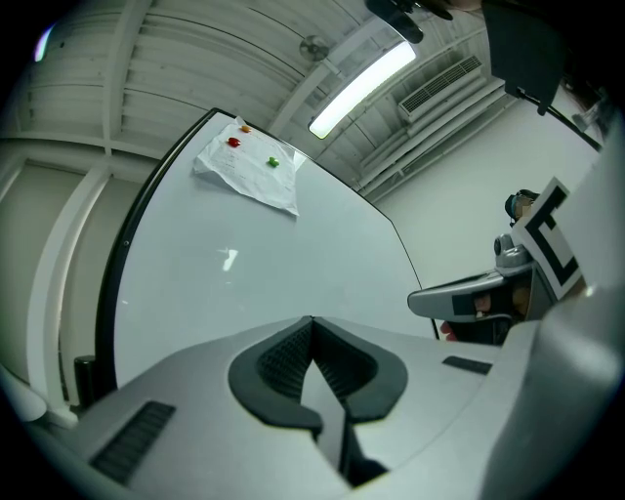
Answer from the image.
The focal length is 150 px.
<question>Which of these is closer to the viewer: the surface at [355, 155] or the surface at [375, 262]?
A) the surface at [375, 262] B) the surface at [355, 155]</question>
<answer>A)</answer>
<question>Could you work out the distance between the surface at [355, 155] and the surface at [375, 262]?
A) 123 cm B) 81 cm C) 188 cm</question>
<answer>C)</answer>
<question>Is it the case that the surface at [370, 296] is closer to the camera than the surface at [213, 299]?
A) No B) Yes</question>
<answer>A)</answer>
